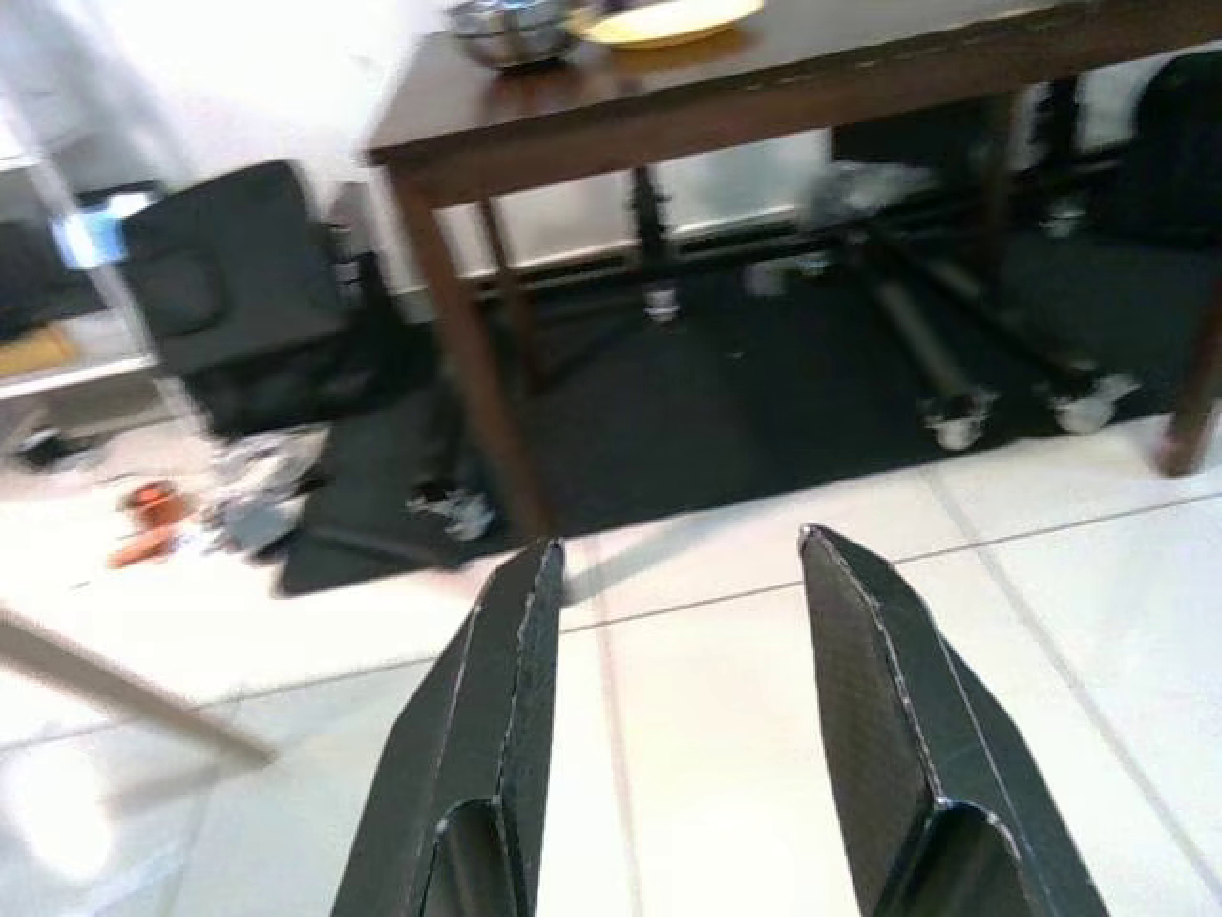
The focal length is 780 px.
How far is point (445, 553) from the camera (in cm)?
113.2
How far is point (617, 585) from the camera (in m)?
1.050
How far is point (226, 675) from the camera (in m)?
1.047
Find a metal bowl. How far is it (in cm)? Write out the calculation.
Location: (512, 29)
Edges: (453, 35), (573, 35)
Span in the image = 573 − 453 = 120 px
True span ≈ 12.6 cm
Distance from the camera = focal length × true span / span in the image = 780 × 12.6 / 120 = 81.9 cm
